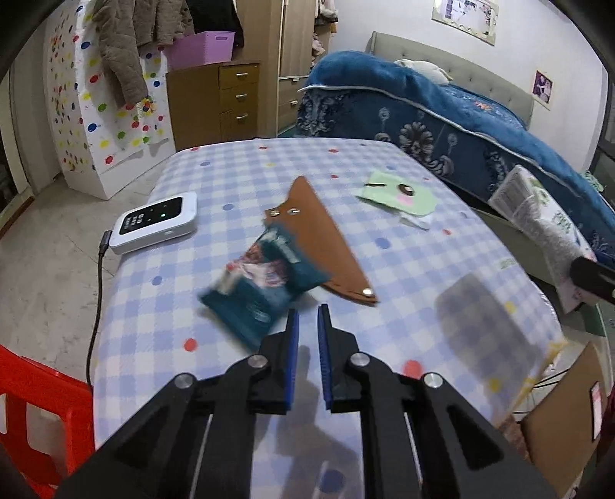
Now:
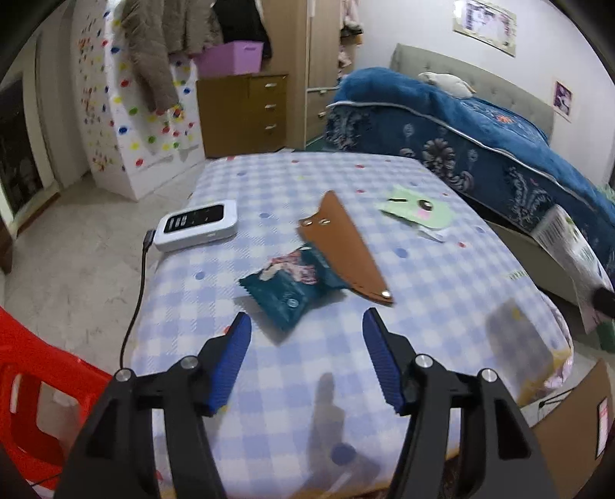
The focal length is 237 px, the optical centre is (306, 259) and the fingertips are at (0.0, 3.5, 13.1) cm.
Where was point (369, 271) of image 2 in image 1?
[347, 267]
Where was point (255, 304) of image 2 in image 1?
[217, 312]
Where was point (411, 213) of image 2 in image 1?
[391, 199]
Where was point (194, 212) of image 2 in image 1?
[151, 209]
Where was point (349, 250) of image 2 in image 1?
[323, 242]
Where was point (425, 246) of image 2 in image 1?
[408, 234]
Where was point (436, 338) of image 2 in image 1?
[428, 339]
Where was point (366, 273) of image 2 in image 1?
[344, 269]
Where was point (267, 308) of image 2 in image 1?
[230, 316]
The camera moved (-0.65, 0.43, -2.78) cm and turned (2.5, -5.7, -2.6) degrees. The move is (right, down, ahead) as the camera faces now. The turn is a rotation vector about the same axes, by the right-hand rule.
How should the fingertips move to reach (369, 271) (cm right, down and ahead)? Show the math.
Match in image 1: (347, 267)
Lens distortion: small
Corrected for the turn = (347, 267) rotated by (-2.5, 5.7, 2.6) degrees = (371, 280)
Disparity in y = 280 - 271 = 9 px, too small to triangulate
Estimated depth ≈ 20.0 cm
Right of the camera = (x - centre x) · depth / focal length = (369 - 306) · 20.0 / 237 = 5.3 cm
Down from the camera = (y - centre y) · depth / focal length = (271 - 259) · 20.0 / 237 = 1.0 cm
From the fingertips = (right, down, depth) - fingertips = (5.3, 1.0, 20.0) - (0.0, 3.5, 13.1) = (5.3, -2.5, 6.9) cm
Between the fingers? no
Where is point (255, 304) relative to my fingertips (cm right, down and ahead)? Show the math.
Match in image 1: (217, 312)
Lens distortion: too large to triangulate
Estimated depth ≈ 18.0 cm
Right of the camera ≈ -4.0 cm
Down from the camera ≈ 3.5 cm
From the fingertips = (right, down, depth) - fingertips = (-4.0, 3.5, 18.0) - (0.0, 3.5, 13.1) = (-4.0, 0.0, 4.9) cm
Between the fingers? no
